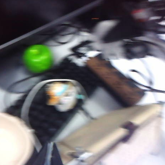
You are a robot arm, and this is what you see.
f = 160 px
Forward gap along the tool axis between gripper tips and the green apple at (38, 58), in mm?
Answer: ~342 millimeters
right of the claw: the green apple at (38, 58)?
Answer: No
